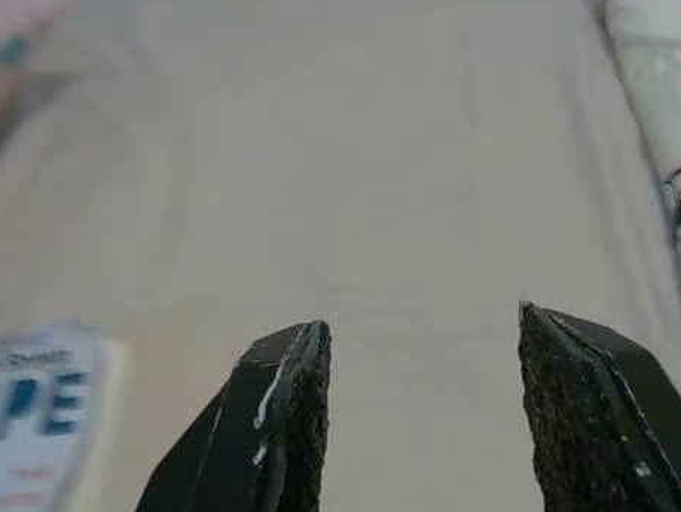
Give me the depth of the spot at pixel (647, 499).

approximately 6.0 cm

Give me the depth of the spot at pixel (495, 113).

approximately 62.9 cm

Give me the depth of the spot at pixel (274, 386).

approximately 7.8 cm

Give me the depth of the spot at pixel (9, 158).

approximately 56.3 cm

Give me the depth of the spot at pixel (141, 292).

approximately 46.9 cm

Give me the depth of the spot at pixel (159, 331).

approximately 44.7 cm

